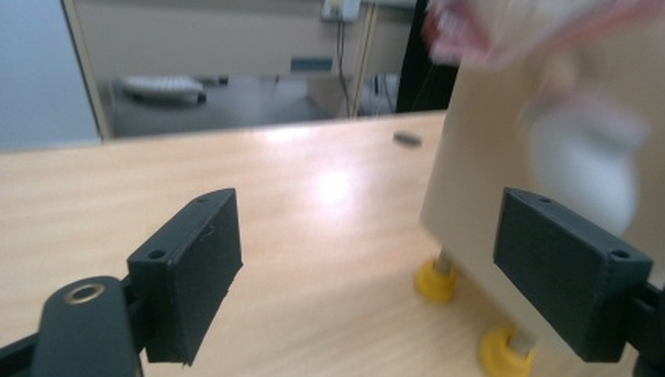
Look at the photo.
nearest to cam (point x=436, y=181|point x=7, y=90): point x=436, y=181
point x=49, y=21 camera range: 1102 millimetres
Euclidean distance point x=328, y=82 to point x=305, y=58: 420 millimetres
